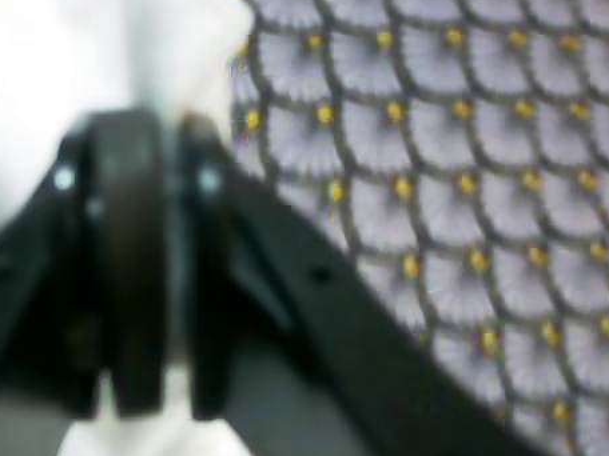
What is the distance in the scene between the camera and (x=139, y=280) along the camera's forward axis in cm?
9.6

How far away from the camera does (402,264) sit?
26.8 cm

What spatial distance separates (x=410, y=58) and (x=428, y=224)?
0.062 metres

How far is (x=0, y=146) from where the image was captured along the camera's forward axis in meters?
0.190

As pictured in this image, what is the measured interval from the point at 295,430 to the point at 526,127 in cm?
24.0

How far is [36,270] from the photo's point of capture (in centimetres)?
8.2

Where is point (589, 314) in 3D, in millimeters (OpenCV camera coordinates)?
(103, 32, 298)

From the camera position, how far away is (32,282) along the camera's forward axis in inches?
3.14

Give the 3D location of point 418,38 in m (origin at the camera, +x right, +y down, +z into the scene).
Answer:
(0.040, -0.071, 0.283)

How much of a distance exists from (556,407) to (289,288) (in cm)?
23.0

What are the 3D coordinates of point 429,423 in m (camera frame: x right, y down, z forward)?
(0.010, 0.017, 0.066)

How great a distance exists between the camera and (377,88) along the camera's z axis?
273 millimetres

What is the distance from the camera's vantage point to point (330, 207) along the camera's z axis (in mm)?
259

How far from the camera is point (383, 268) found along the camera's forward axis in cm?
26.4

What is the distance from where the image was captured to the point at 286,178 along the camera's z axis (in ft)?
0.829
